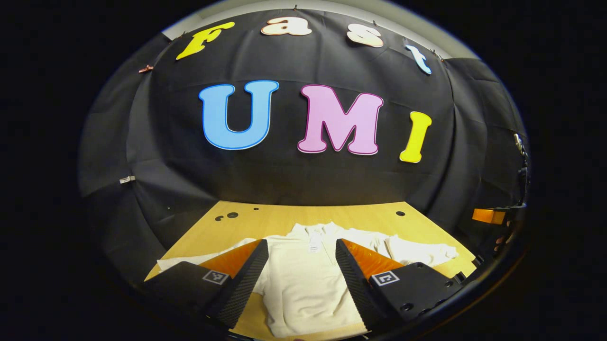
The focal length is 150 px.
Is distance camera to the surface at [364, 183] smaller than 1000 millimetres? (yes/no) Yes.
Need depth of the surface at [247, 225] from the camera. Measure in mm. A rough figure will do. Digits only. 568
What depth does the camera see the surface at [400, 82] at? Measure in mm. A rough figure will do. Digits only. 482
